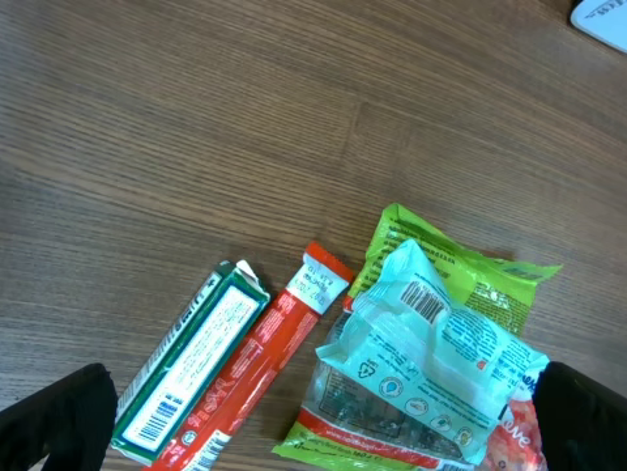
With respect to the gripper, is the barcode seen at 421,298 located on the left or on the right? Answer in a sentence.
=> In this image, the barcode seen at 421,298 sits on the gripper's right.
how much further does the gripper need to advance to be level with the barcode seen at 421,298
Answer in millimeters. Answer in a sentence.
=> Along the gripper's pointing direction, the barcode seen at 421,298 lies ahead of the fingertips by 118 millimeters.
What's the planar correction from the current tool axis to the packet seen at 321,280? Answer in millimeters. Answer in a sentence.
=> To line the gripper up with the packet seen at 321,280 in its own frame, it should move 2 millimeters left and 56 millimeters down.
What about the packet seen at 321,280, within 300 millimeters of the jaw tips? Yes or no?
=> Yes
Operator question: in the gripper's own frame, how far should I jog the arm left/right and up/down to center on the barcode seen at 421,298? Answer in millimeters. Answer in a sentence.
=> To center the barcode seen at 421,298 on the tool axis, the gripper moves 51 millimeters right and 57 millimeters down.
